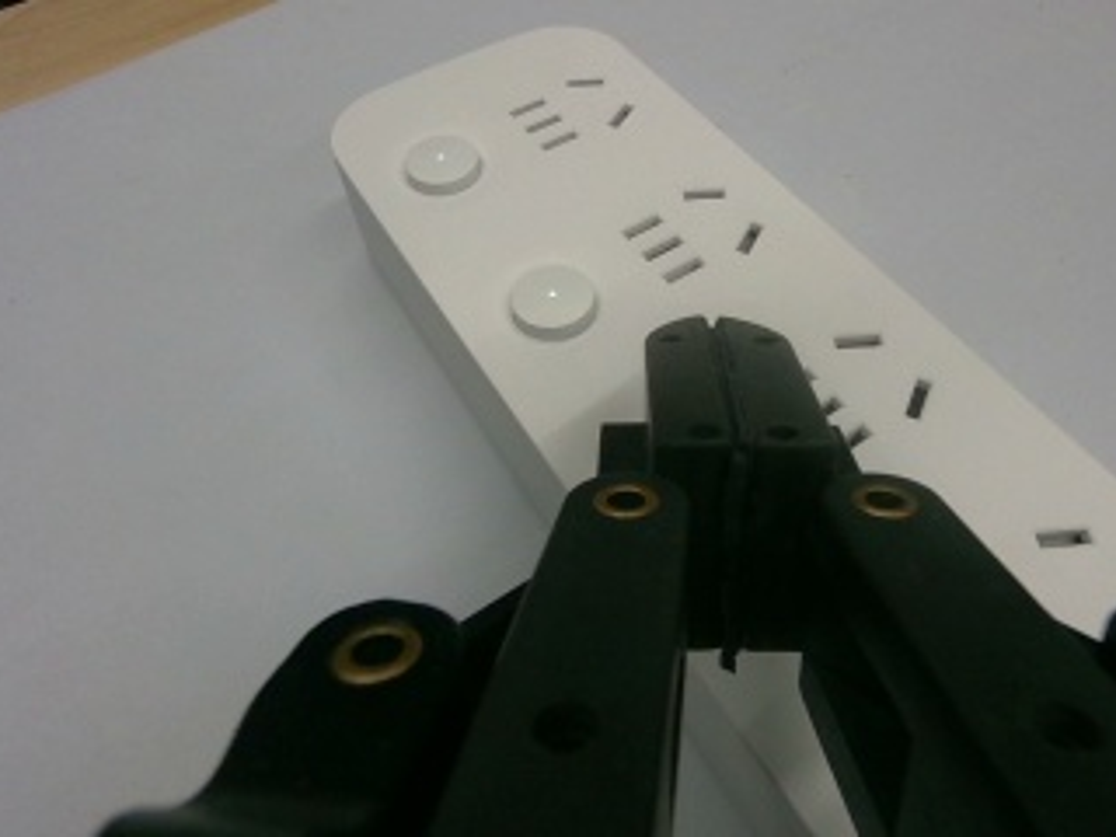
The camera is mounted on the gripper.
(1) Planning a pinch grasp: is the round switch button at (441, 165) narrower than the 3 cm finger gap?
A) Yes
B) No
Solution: A
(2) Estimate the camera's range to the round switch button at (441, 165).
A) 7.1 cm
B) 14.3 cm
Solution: B
